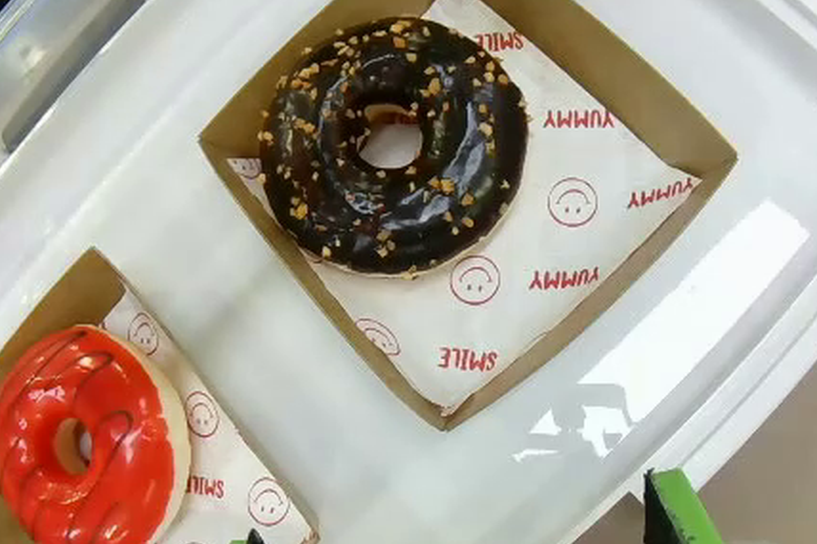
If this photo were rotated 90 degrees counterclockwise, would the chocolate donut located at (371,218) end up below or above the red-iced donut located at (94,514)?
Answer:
above
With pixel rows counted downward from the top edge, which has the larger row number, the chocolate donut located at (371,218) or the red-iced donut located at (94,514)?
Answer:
the red-iced donut
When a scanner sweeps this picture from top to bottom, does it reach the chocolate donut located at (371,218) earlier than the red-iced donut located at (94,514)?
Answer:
yes
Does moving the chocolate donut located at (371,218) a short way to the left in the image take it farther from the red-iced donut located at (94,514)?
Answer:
no
